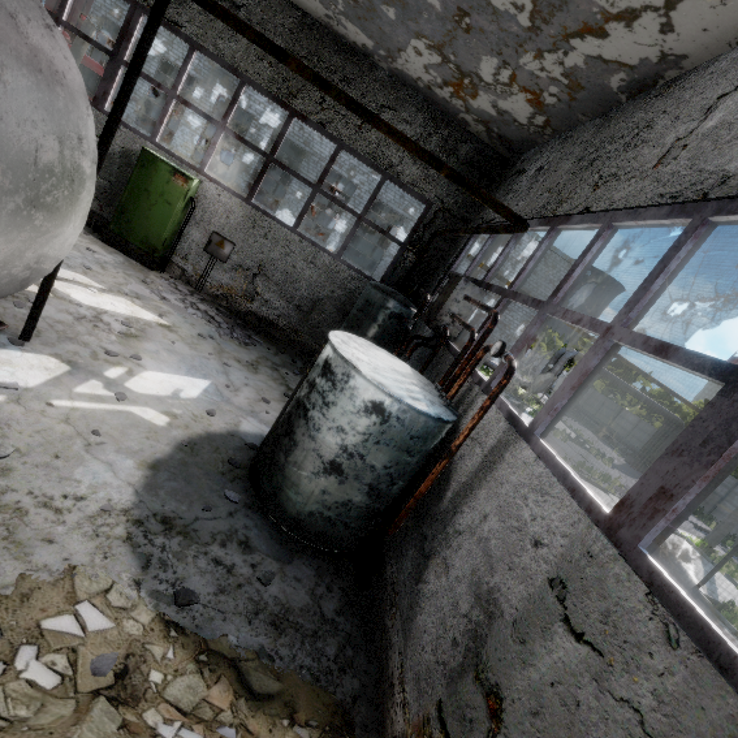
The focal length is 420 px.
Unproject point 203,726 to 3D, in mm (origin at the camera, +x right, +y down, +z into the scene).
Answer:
(-1138, 2451, 2880)

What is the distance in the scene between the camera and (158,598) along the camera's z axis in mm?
3476

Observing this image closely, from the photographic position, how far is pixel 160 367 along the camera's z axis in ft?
21.6

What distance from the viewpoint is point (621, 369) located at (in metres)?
51.6

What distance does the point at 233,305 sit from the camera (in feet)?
36.3

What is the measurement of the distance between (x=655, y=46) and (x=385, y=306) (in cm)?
598

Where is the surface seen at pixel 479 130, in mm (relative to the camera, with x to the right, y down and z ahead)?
(2569, -5569, 9679)

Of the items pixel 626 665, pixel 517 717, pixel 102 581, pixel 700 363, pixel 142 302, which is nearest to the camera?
pixel 626 665

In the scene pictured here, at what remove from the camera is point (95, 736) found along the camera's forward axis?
224cm

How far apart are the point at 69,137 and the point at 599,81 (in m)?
6.61

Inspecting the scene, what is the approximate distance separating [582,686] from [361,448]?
9.19ft

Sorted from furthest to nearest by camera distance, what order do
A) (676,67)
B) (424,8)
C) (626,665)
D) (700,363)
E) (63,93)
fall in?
(424,8) → (676,67) → (63,93) → (700,363) → (626,665)

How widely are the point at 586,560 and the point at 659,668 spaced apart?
0.68 meters

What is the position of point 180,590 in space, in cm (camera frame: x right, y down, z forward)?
(-164, 191, 361)

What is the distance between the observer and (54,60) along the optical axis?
11.9ft

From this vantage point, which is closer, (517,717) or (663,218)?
(517,717)

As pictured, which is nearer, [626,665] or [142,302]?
[626,665]

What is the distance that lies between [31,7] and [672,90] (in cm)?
668

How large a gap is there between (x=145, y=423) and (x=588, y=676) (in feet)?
16.6

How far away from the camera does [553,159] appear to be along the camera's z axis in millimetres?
7324

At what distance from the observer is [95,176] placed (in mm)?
4278

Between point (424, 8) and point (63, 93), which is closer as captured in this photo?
point (63, 93)

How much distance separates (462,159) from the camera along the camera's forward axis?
10.2 metres
